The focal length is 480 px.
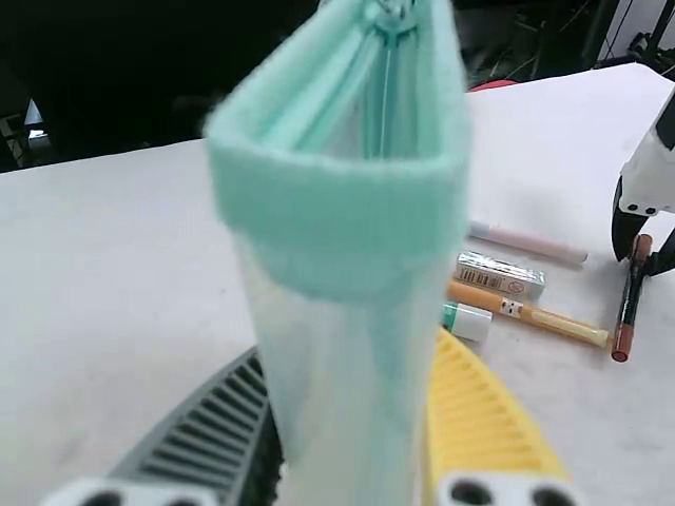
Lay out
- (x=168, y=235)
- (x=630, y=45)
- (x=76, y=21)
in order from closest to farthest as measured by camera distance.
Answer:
(x=168, y=235) → (x=76, y=21) → (x=630, y=45)

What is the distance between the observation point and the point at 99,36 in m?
0.510

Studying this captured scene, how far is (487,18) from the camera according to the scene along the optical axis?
2.146m

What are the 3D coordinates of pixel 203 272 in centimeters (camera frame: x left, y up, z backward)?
(9.2, -1.3, -33.1)

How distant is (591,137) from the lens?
50.6 cm

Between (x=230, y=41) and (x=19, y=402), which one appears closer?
(x=19, y=402)

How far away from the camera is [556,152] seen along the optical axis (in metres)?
0.480

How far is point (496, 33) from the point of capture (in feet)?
7.181

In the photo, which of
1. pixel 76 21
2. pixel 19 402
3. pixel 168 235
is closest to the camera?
pixel 19 402

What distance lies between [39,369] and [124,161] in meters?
0.216

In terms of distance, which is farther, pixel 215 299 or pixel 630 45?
pixel 630 45

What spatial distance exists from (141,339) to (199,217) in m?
0.120

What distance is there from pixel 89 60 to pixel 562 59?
1958 millimetres

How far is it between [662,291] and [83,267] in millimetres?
406

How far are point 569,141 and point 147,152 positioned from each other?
16.58 inches

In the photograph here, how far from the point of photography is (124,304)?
0.307 meters

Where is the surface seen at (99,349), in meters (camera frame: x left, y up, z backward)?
(0.139, -0.057, -0.282)

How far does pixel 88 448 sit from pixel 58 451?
0.014 m

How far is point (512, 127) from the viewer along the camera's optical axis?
518 mm

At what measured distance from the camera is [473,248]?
14.38 inches

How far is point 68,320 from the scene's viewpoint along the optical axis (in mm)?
298

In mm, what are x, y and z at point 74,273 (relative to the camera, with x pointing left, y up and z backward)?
(180, -14, -329)

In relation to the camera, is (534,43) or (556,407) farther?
(534,43)
